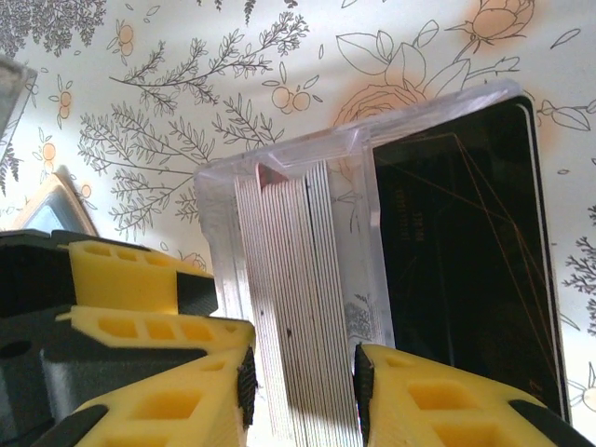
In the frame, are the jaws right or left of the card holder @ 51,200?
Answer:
right
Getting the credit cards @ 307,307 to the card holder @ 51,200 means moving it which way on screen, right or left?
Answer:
left
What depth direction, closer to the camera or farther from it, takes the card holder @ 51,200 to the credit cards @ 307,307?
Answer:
closer
